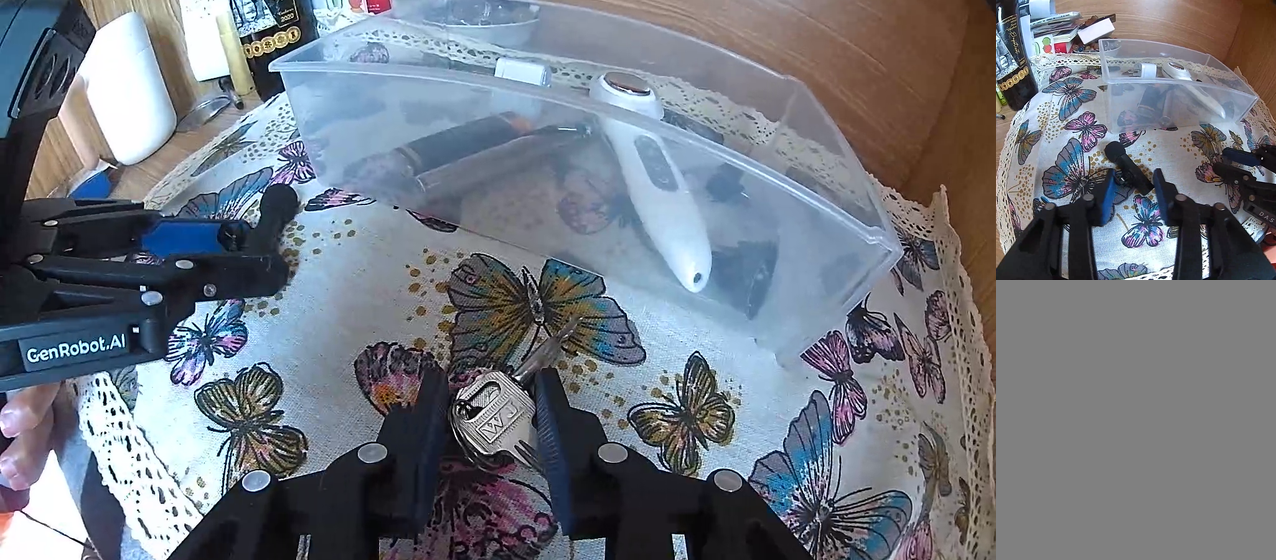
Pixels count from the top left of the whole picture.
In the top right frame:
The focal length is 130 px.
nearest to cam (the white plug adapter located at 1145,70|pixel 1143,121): pixel 1143,121
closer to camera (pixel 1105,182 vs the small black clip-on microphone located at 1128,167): pixel 1105,182
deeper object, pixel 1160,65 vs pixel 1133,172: pixel 1160,65
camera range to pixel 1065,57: 7.3 inches
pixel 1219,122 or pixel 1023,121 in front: pixel 1023,121
